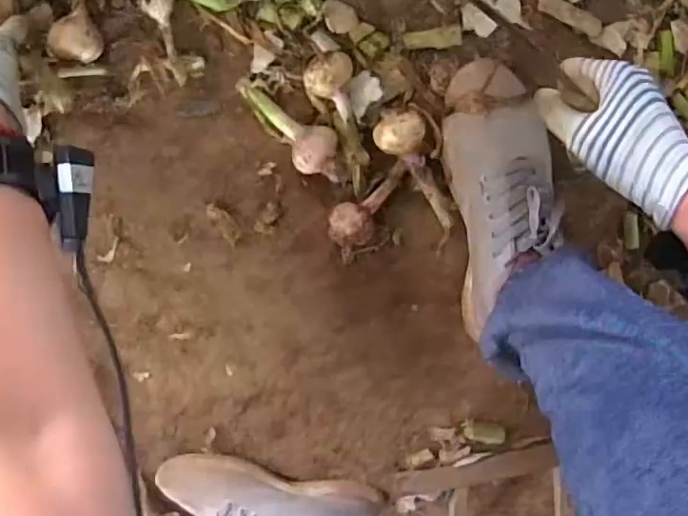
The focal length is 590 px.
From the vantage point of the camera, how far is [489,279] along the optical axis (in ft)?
1.534

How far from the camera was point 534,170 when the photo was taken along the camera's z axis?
45.3 cm

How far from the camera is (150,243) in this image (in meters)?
0.508

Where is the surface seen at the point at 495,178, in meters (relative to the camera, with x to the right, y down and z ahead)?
(0.124, -0.058, 0.454)

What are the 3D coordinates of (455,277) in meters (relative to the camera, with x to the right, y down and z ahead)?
(0.104, 0.020, 0.536)

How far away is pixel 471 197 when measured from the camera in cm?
46.6

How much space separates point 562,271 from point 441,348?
20.7 cm

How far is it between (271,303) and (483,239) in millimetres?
204

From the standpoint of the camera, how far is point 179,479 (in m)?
0.585

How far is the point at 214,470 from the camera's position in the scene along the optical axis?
1.930ft

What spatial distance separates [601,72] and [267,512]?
0.501 m

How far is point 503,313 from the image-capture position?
41.1 cm

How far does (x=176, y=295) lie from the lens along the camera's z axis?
52.6 cm

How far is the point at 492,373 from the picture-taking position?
59.4 centimetres

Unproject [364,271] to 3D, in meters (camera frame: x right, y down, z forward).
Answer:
(0.019, 0.012, 0.530)
